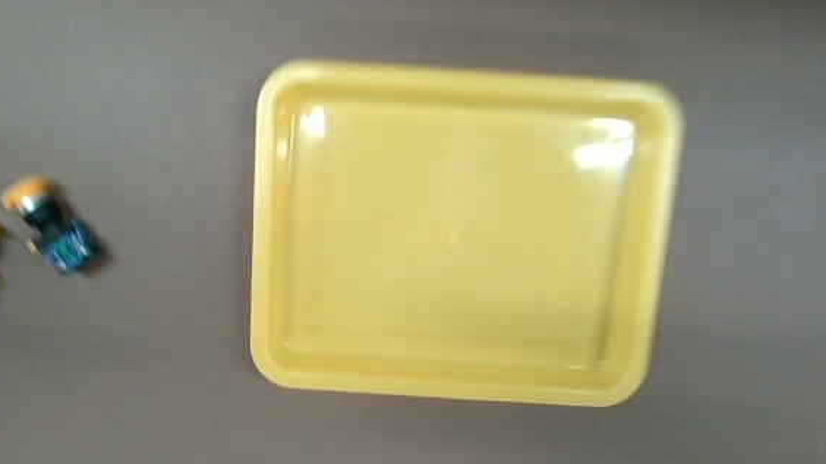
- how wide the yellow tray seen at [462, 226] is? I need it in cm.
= 33.8
